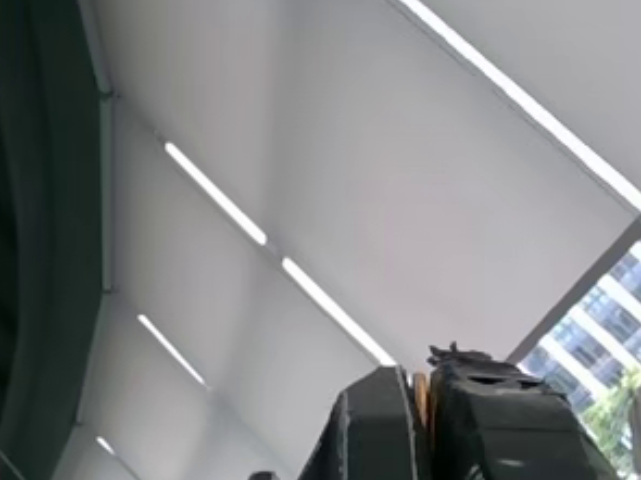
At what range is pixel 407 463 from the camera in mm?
70

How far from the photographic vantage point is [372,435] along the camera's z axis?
75mm

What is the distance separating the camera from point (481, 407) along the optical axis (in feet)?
0.249

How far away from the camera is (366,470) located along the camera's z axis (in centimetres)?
6.9

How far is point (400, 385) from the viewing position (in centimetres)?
8.3

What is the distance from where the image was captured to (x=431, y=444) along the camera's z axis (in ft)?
0.254
